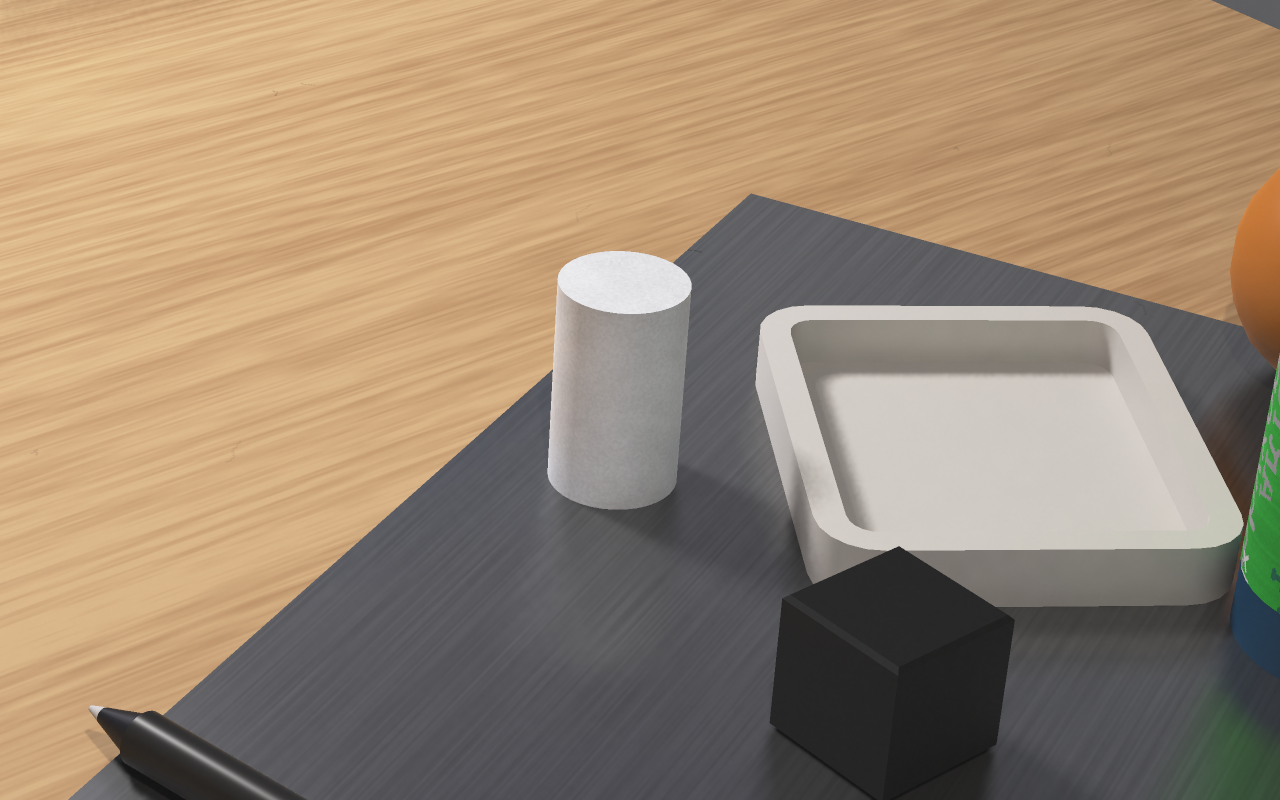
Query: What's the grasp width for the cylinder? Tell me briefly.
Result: The estimated width of the cylinder is 29mm.
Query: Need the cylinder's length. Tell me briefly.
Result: The true length of the cylinder, not its pixel size, is 58mm.
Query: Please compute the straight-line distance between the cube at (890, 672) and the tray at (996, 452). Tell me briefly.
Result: Straight-line distance, the cube at (890, 672) to the tray at (996, 452): 140mm.
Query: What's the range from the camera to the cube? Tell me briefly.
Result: From the lens, the cube is about 569mm away.
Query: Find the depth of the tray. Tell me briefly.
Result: The tray is at a depth of 698mm.
